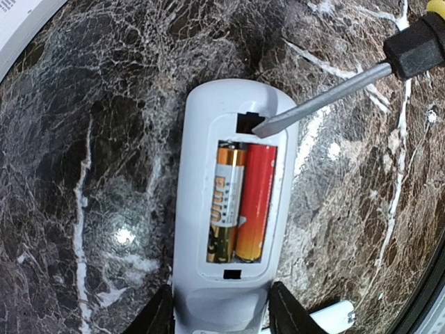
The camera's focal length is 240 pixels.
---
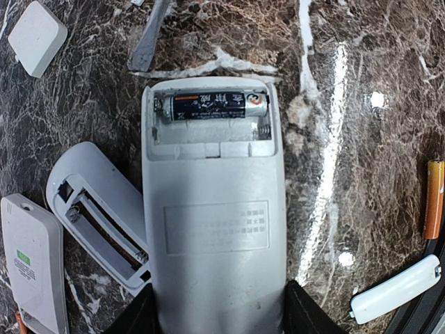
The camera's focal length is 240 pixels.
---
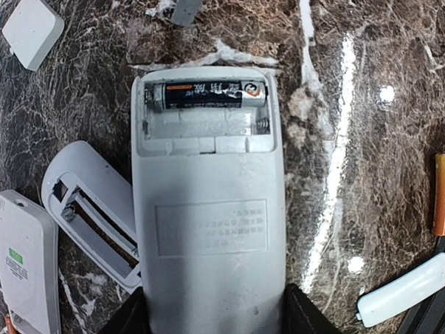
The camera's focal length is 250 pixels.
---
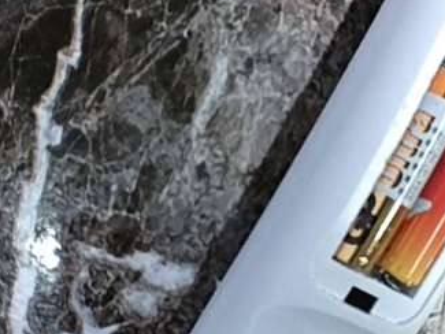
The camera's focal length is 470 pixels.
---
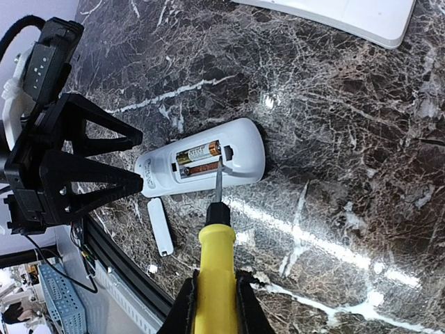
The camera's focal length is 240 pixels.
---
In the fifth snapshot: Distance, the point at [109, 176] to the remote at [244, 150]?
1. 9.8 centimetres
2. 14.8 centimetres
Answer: 1
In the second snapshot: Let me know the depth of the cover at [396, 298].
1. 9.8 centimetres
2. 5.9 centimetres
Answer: 1
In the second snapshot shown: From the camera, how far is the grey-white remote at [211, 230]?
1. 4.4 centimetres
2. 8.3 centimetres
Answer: 2
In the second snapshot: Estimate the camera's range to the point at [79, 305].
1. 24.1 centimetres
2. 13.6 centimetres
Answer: 2
